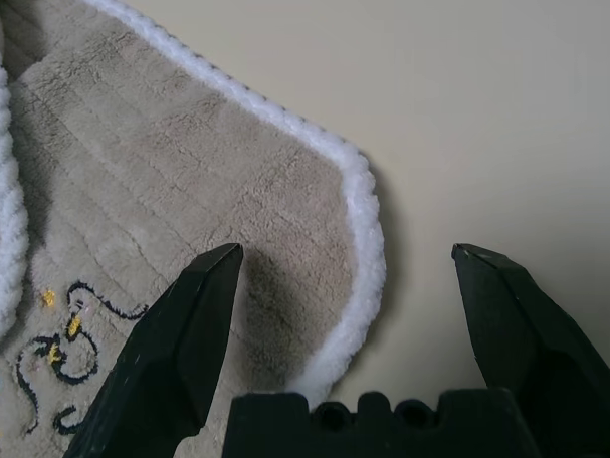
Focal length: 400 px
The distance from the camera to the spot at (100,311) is 0.142 m.
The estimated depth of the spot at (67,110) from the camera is 0.170 m.
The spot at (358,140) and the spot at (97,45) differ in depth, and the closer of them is the spot at (358,140).
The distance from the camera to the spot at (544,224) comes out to 0.121 m.
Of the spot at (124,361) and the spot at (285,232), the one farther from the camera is the spot at (285,232).
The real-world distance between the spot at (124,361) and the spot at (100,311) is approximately 0.080 m.
